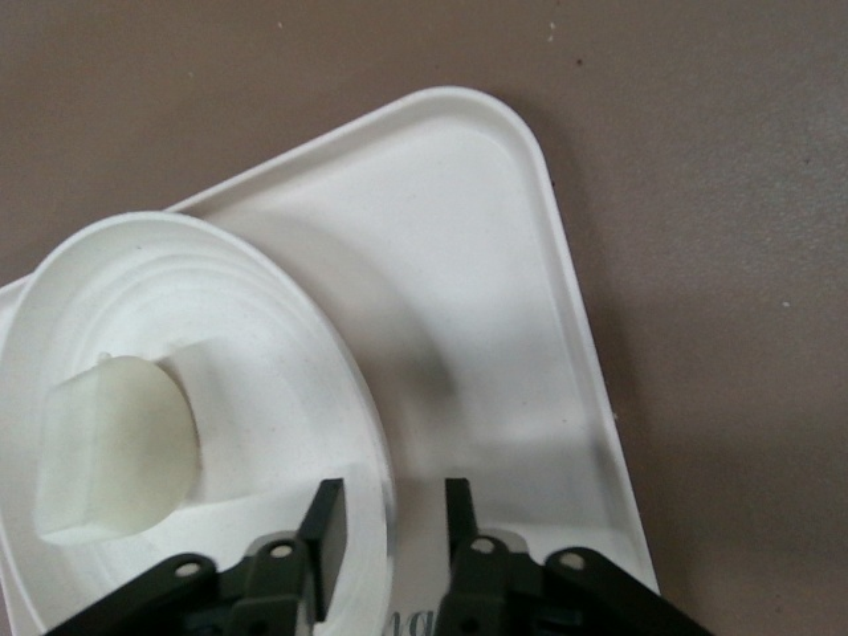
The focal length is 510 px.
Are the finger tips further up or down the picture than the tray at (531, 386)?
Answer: Down.
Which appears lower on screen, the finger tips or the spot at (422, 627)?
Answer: The spot at (422, 627).
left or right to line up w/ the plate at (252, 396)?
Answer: Left.
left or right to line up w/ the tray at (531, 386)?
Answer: Right.
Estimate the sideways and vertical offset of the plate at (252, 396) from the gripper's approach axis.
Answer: Left by 5.6 cm, up by 2.7 cm.
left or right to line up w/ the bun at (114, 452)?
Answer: Left.
